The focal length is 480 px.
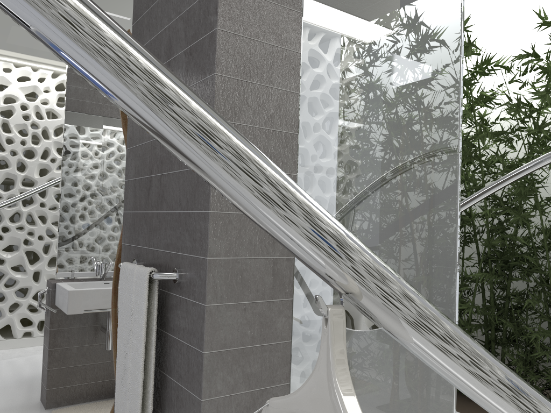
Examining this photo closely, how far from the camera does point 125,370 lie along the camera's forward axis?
5.37 feet

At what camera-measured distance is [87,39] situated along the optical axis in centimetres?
41

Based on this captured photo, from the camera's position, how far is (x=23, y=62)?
5.23 m

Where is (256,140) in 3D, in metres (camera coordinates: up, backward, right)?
(0.20, -1.46, -0.06)

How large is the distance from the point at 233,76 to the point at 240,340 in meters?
0.79

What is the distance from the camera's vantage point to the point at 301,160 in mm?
1558

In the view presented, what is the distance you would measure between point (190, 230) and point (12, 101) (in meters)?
5.23

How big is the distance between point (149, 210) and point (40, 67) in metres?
4.47

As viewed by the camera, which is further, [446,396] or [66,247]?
[66,247]

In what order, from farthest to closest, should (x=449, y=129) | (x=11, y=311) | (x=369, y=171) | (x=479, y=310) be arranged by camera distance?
(x=11, y=311) → (x=479, y=310) → (x=449, y=129) → (x=369, y=171)

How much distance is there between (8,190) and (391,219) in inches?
231

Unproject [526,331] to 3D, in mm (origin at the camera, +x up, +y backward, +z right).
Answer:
(-1089, -4155, 2186)

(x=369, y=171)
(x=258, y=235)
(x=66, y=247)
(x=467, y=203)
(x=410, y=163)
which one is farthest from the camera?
(x=66, y=247)

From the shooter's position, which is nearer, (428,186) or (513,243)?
(428,186)

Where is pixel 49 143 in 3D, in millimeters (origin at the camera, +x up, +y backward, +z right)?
(717, -5410, -2559)

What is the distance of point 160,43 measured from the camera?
1.76 m

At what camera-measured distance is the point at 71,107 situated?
343 centimetres

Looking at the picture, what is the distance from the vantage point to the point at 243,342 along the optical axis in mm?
1423

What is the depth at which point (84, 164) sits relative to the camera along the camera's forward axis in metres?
3.48

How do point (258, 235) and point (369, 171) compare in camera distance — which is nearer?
point (258, 235)

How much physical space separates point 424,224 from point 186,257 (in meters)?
0.98

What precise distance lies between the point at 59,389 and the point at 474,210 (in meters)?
4.30

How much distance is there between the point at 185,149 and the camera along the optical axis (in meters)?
0.45
